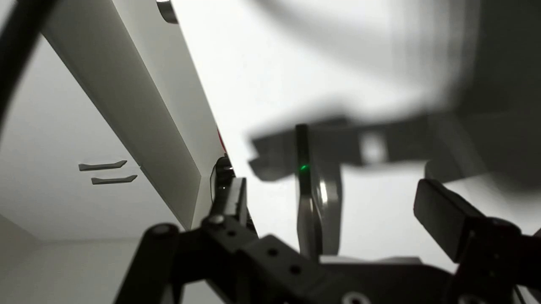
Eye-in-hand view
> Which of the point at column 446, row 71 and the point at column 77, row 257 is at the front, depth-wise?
the point at column 446, row 71
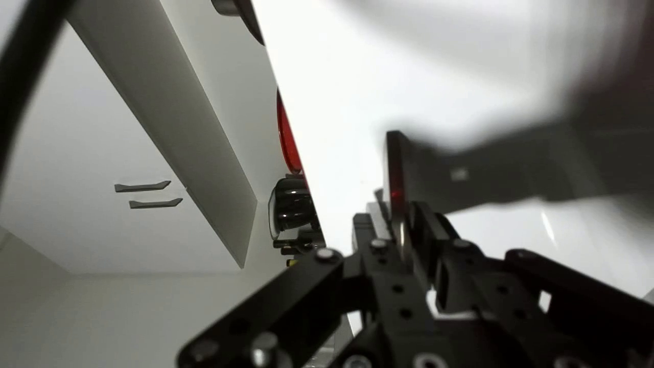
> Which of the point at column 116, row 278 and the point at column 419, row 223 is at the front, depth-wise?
the point at column 419, row 223
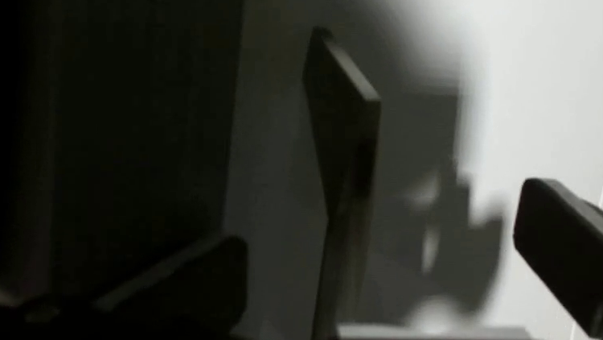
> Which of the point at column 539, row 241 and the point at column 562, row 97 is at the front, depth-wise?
the point at column 539, row 241
